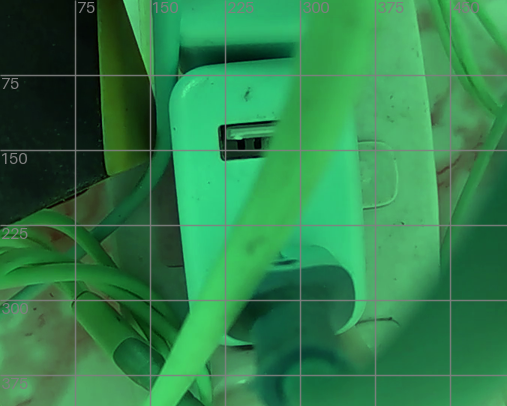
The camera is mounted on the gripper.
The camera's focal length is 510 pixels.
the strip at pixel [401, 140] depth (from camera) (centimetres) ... 11.2
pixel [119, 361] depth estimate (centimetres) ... 9.4
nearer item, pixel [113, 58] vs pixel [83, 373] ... pixel [113, 58]
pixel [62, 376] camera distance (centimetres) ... 14.6
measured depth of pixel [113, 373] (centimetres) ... 14.6
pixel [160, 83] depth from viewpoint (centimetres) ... 7.4
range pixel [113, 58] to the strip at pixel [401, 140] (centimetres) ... 6.6
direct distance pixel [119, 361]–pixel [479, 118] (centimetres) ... 12.1
